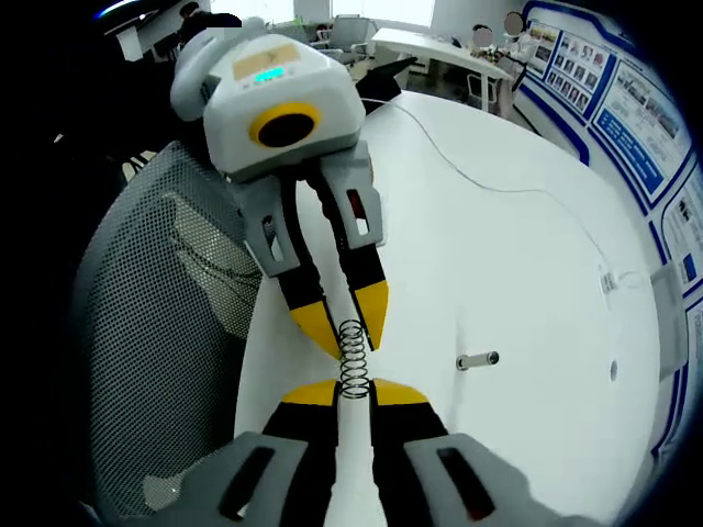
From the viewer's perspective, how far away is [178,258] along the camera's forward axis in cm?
16.8

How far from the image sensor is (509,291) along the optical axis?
245 millimetres

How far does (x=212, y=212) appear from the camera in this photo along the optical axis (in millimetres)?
198

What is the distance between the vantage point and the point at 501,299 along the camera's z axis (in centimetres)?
24.1

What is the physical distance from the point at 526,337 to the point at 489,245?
0.132 meters

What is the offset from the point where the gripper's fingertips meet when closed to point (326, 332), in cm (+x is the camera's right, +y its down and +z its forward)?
(-2.2, -2.3, 1.6)

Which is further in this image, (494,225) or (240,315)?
(494,225)

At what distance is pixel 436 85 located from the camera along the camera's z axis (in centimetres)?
199.7

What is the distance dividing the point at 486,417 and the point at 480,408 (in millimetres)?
14

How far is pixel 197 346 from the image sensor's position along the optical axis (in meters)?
0.181

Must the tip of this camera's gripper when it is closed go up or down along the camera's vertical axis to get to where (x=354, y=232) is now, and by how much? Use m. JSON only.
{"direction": "up", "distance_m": 0.083}

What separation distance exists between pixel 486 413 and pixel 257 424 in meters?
0.235

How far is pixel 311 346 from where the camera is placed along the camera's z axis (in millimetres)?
214

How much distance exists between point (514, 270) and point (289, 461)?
31.9cm

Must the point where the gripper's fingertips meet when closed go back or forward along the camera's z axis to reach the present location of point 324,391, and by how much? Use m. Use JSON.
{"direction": "back", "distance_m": 0.037}

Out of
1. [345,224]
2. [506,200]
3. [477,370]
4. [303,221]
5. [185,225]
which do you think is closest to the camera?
[345,224]

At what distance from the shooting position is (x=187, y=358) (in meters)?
0.168

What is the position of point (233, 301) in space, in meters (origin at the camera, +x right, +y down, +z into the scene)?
(-0.135, 0.034, 0.229)

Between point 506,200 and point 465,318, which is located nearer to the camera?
point 465,318

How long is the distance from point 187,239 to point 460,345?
0.963 ft

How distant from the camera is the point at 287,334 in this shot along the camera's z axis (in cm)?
21.8

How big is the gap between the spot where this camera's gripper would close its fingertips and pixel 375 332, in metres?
0.029

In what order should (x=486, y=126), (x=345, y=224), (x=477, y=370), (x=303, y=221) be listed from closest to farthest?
(x=345, y=224), (x=477, y=370), (x=303, y=221), (x=486, y=126)

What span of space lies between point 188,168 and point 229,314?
0.158m

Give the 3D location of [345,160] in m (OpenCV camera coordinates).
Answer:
(-0.006, -0.059, 0.115)

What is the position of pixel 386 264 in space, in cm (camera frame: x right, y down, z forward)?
(3.3, -0.7, 25.4)
